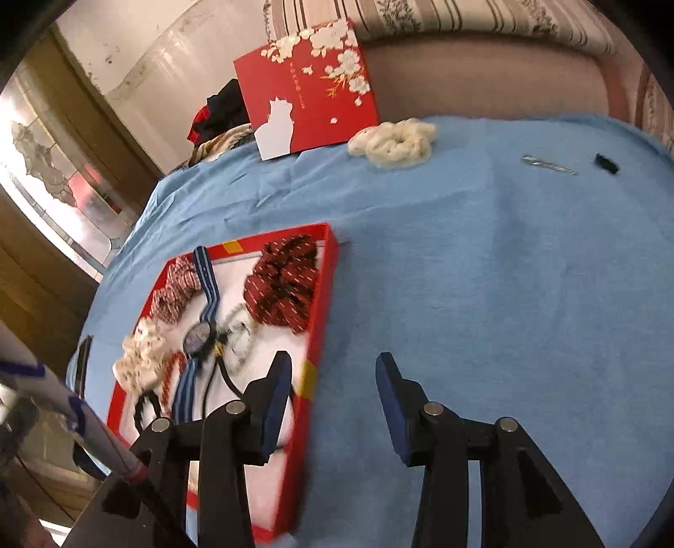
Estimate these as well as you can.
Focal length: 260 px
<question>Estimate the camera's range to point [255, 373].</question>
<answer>roughly 20 centimetres</answer>
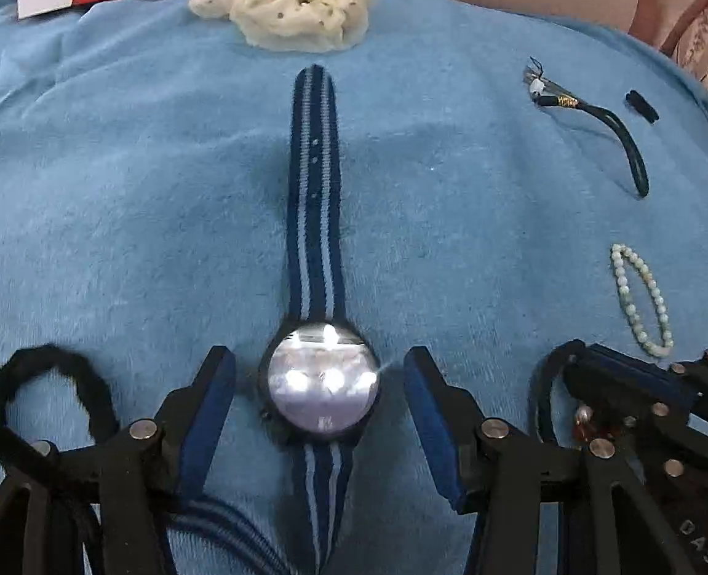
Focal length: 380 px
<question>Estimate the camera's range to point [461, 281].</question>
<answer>roughly 14 centimetres</answer>
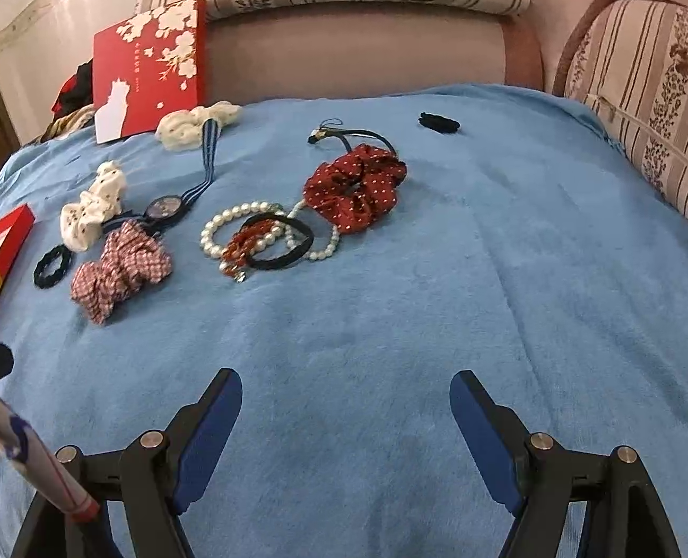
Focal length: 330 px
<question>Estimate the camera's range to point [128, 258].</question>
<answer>roughly 20 centimetres</answer>
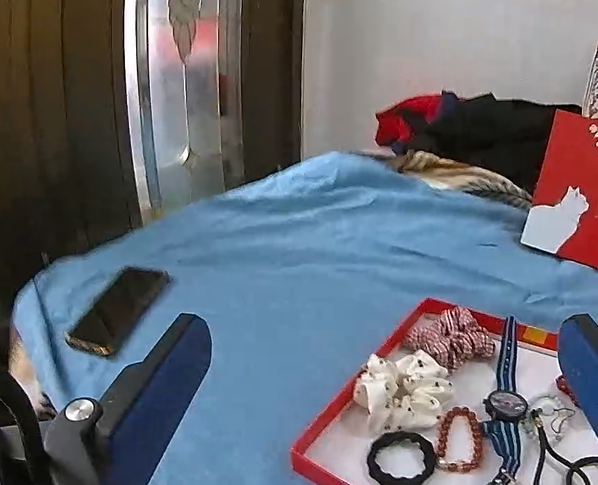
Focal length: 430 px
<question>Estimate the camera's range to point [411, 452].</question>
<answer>roughly 31 centimetres</answer>
